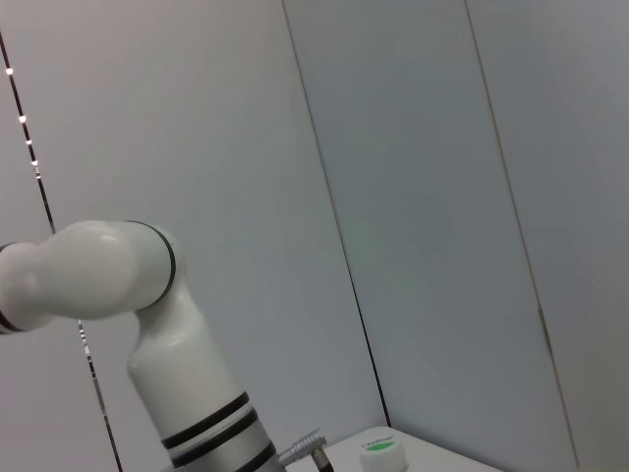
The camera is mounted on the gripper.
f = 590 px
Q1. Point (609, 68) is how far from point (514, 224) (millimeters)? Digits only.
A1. 180

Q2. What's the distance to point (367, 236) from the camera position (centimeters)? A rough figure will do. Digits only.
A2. 86

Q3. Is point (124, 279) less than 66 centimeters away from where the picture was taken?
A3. Yes.

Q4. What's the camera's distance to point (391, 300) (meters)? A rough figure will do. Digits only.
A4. 0.85

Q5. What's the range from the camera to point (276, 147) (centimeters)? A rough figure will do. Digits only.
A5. 90

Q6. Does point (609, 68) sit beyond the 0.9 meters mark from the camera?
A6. No.

